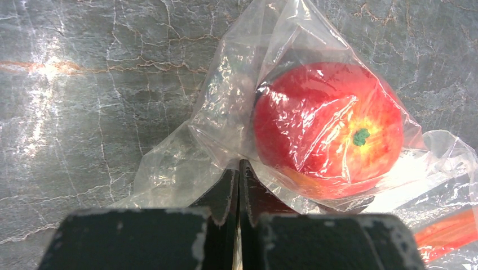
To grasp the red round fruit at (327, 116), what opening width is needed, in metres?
About 0.073m across.
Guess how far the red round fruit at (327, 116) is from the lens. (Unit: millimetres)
107mm.
